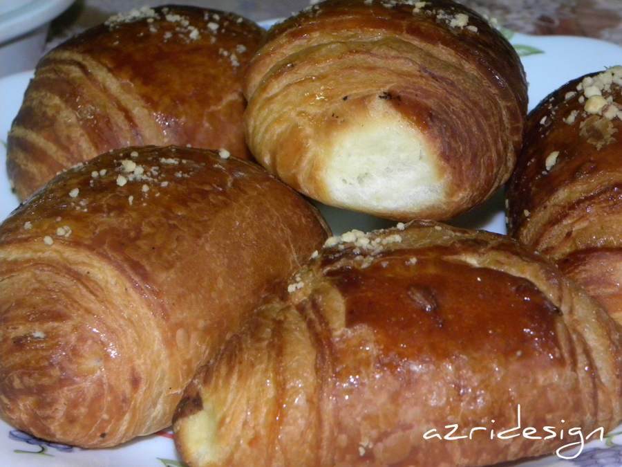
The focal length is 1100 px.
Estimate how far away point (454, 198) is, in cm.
33.6
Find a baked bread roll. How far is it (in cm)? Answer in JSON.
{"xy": [133, 90], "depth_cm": 37.6}
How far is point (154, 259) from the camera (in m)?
0.31
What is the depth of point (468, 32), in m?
0.35
